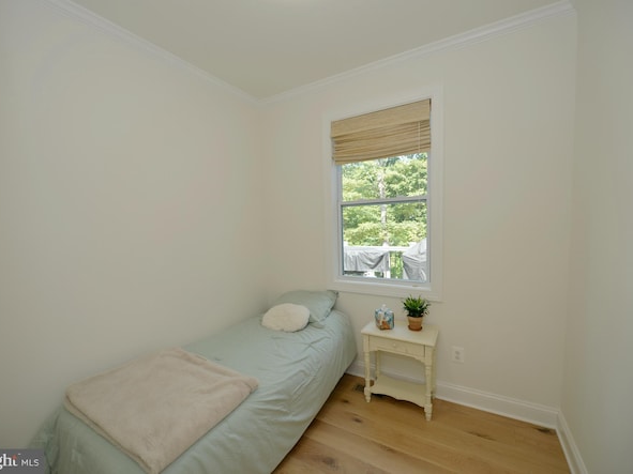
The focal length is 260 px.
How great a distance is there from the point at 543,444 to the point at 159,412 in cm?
221

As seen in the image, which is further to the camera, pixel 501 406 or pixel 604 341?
pixel 501 406

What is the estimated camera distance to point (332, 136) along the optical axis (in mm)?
2413

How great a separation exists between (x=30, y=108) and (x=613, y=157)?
2.86 m

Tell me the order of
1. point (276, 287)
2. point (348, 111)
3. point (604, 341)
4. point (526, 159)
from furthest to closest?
point (276, 287) → point (348, 111) → point (526, 159) → point (604, 341)

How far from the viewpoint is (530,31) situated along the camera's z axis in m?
1.71

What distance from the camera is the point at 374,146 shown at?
225 cm

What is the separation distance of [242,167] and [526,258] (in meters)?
2.47

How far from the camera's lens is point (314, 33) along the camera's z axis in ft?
5.91

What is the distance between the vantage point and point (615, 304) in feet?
3.75

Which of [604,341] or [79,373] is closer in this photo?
[604,341]

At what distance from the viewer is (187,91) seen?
2.08 m

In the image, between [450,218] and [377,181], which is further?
[377,181]

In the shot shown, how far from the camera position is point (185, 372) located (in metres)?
1.49

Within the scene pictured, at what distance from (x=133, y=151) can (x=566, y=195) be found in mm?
2856

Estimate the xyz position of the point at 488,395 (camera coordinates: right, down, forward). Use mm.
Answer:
(1258, 1161, 1924)

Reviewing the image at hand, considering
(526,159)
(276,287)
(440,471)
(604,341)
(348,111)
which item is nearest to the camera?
(604,341)

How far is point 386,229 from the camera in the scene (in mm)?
2385

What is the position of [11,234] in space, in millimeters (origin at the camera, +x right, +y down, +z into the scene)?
(-1531, -11, 1246)

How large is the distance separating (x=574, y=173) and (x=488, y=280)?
32.7 inches

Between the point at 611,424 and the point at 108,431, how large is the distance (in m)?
2.12

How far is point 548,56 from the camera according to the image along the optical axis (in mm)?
1678

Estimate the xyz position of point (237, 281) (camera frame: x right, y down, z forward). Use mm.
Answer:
(-791, 446, 2531)
